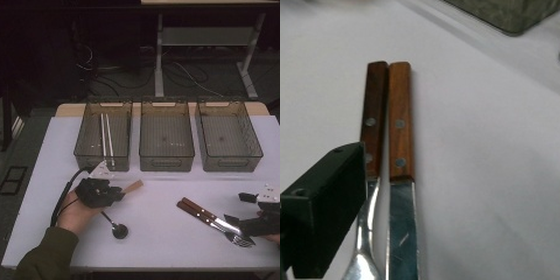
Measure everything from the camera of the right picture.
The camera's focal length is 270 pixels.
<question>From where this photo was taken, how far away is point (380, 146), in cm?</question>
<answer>15.8 cm</answer>
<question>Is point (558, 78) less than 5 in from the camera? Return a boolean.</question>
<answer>false</answer>
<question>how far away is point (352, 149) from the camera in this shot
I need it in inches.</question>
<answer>3.4 in</answer>
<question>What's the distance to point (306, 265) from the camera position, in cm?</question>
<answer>6.6 cm</answer>
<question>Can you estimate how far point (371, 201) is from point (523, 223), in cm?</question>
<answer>7.6 cm</answer>
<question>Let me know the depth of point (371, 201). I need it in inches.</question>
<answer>5.5 in</answer>
